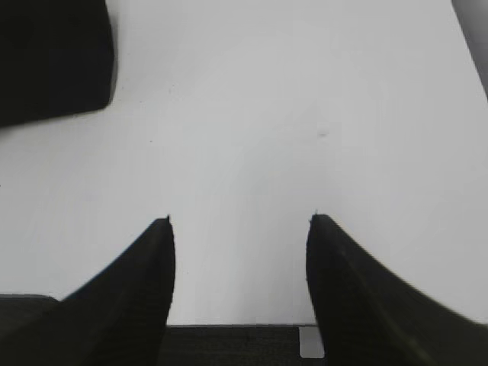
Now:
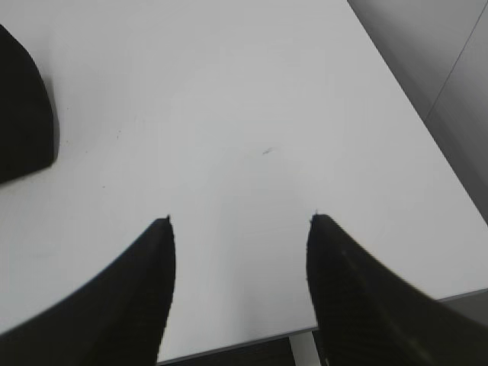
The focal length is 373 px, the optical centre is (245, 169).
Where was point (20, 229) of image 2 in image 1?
[66, 166]
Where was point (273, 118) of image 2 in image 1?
[334, 105]
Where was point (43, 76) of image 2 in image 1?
[110, 13]
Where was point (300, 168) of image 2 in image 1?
[351, 164]
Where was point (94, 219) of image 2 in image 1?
[136, 172]
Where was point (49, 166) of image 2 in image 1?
[104, 109]
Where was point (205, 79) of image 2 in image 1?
[271, 49]
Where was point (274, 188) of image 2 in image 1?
[321, 180]
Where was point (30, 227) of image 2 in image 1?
[76, 166]
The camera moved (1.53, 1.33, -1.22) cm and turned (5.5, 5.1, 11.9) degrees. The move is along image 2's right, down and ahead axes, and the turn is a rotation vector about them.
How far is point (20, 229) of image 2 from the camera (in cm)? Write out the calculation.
Match in image 1: (66, 166)
Lens distortion: small
With the camera's turn undone = (66, 166) rotated by (-5.5, -5.1, -11.9) degrees = (29, 245)
Parallax in y = 245 − 229 = 16 px
Pixels from centre = 245 − 169 = 76 px
Depth = (focal length × move down − pixels from centre × move ahead) ÷ parallax = (373 × 1.33 − 76 × (-1.22)) ÷ 16 = (496.09 − (-92.72)) ÷ 16 = 588.81 ÷ 16 = 36.8 cm
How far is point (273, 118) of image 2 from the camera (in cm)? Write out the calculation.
Match in image 1: (334, 105)
Lens distortion: small
With the camera's turn undone = (334, 105) rotated by (-5.5, -5.1, -11.9) degrees = (288, 129)
Parallax in x = 288 − 273 = 15 px
Pixels from centre = 288 − 245 = 43 px
Depth = (focal length × move right − pixels from centre × move ahead) ÷ parallax = (373 × 1.53 − 43 × (-1.22)) ÷ 15 = (570.69 − (-52.46)) ÷ 15 = 623.15 ÷ 15 = 41.5 cm
